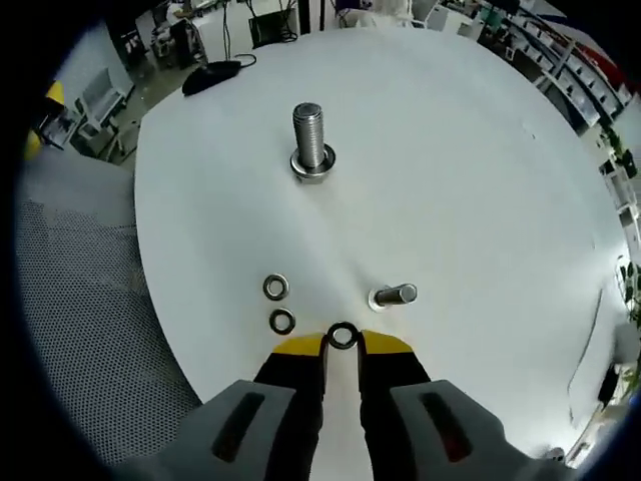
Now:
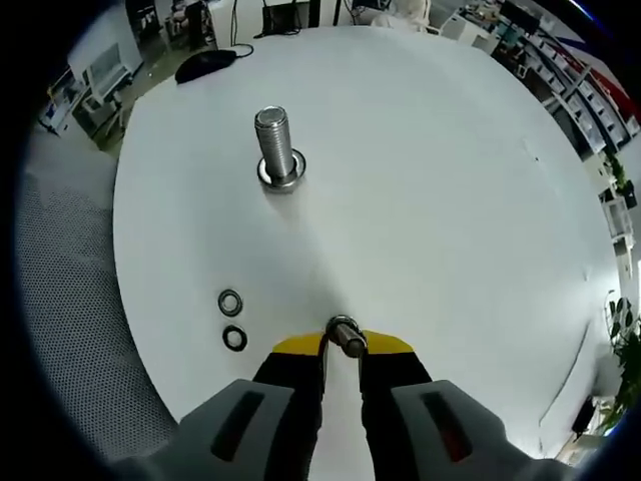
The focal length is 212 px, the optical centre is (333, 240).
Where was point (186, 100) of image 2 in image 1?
[197, 110]
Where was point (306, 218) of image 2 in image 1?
[340, 203]
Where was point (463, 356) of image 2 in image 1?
[492, 316]
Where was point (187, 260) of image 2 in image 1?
[226, 253]
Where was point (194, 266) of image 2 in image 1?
[234, 258]
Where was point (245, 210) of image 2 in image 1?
[281, 201]
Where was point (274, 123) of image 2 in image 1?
[311, 117]
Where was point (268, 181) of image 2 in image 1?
[302, 172]
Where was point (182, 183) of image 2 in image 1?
[211, 184]
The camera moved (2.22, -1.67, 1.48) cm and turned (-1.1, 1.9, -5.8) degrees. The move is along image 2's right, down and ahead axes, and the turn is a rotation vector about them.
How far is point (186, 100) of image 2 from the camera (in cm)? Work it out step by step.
Same point in image 1: (197, 110)
Lens distortion: too large to triangulate
Estimated depth ≈ 19.3 cm
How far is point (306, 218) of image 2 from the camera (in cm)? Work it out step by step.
Same point in image 1: (340, 203)
Lens distortion: small
Without the rotation = (340, 203) rotated by (1.1, -1.9, 5.8) degrees = (337, 199)
Shift in x = 337 − 306 = 31 px
Pixels from centre = 337 − 333 = 4 px
Depth = (focal length × move right − pixels from centre × move ahead) / shift = (212 × 2.22 − 4 × 1.48) / 31 = (470.64 − 5.92) / 31 = 464.72 / 31 = 15.0 cm
